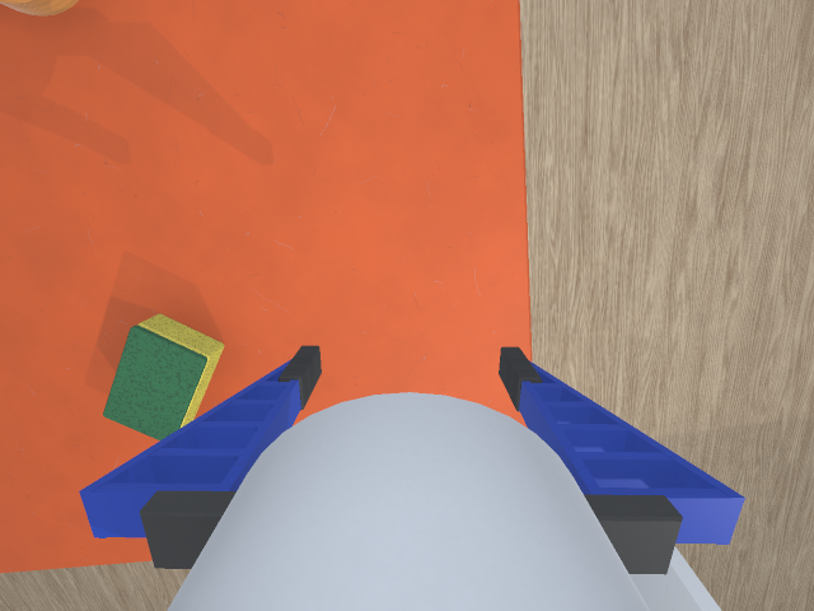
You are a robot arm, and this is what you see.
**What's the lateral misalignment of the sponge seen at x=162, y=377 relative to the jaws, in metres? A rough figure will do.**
Looks like 0.19 metres left.

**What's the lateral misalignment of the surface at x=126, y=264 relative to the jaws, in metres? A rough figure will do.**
Looks like 0.22 metres left.

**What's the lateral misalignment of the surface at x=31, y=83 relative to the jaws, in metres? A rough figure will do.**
Looks like 0.26 metres left.

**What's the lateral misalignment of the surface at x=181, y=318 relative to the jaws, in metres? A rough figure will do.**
Looks like 0.19 metres left.

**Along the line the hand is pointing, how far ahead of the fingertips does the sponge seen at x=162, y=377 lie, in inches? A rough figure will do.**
The sponge seen at x=162, y=377: 5 inches.

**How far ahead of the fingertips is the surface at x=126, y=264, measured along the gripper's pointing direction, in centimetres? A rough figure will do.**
About 15 centimetres along the axis.

